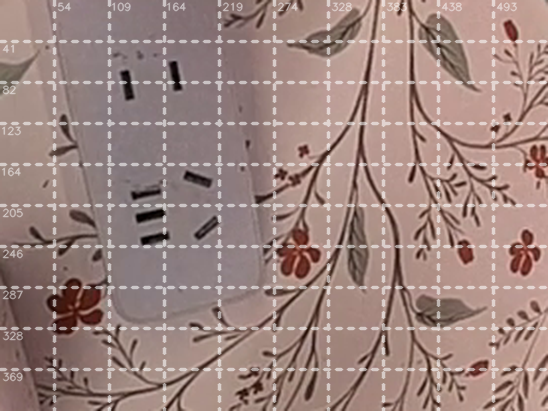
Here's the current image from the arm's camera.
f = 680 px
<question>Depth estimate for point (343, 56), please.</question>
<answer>Around 21.6 centimetres</answer>
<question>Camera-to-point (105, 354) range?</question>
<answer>Around 20.6 centimetres</answer>
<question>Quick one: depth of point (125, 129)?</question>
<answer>Around 17.0 centimetres</answer>
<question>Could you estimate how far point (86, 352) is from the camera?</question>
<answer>Around 20.4 centimetres</answer>
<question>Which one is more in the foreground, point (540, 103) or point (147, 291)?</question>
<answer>Point (147, 291)</answer>
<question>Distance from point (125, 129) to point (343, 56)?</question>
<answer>Around 8.1 centimetres</answer>
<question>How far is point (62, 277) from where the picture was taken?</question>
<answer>Around 19.8 centimetres</answer>
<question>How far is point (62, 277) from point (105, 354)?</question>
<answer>Around 2.9 centimetres</answer>
